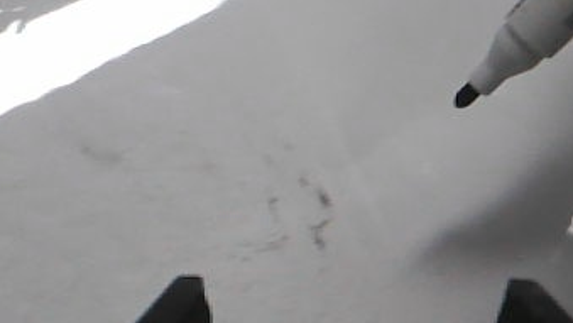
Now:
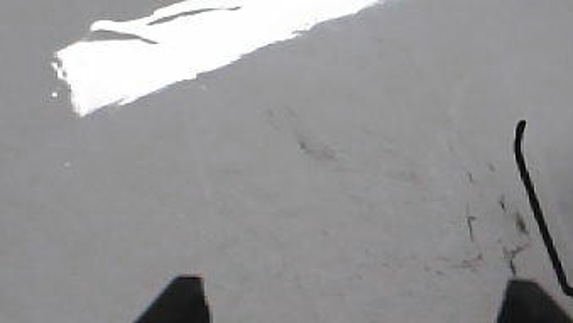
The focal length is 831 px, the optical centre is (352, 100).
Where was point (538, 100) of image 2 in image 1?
[330, 73]
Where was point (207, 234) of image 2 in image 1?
out of view
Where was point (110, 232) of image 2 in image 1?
out of view
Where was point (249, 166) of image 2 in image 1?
[29, 180]
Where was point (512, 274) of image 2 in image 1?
[319, 248]
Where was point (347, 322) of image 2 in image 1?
out of view
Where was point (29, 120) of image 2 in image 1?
out of view
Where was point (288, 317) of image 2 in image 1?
out of view
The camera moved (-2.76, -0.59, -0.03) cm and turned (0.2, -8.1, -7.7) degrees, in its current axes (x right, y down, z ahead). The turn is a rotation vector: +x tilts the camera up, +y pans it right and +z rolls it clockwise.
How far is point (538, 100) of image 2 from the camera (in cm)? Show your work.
Match in image 1: (330, 73)
Lens distortion: small
Without the rotation = (330, 73) rotated by (-0.2, 8.1, 7.7) degrees = (451, 81)
Disparity in x = 451 − 538 = -87 px
Pixels from centre = 451 − 352 = 99 px
Depth = (focal length × move right − pixels from centre × move ahead) ÷ disparity = (831 × (-2.76) − 99 × (-0.03)) ÷ (-87) = (-2293.56 − (-2.97)) ÷ (-87) = -2290.59 ÷ (-87) = 26.3 cm
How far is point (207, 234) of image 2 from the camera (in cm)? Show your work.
Match in image 1: out of view, so can't triangulate
Depth ≈ 22.8 cm
